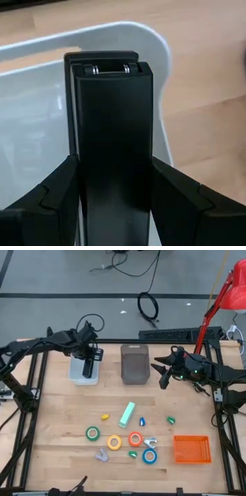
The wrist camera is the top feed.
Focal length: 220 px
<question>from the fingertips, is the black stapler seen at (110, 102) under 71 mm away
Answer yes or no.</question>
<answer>yes</answer>
